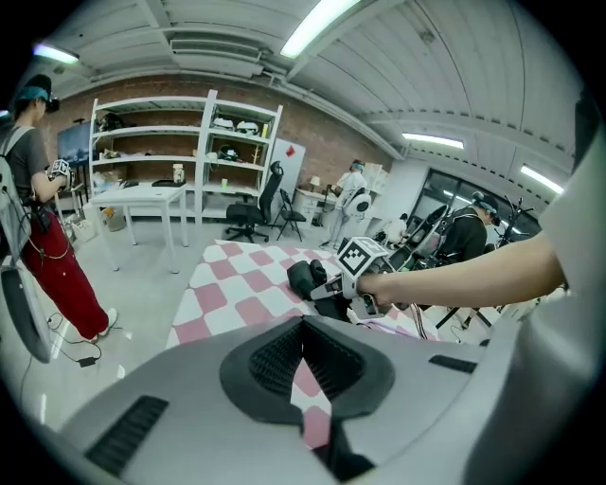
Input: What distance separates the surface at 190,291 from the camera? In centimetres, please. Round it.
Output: 30 centimetres
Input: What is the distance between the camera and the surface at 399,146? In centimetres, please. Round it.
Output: 335 centimetres
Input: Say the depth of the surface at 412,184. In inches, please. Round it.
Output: 140 inches
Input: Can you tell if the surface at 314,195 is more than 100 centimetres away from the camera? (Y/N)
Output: Y
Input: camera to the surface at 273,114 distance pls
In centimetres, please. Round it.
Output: 170 centimetres
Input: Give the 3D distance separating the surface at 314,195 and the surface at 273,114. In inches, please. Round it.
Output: 68 inches
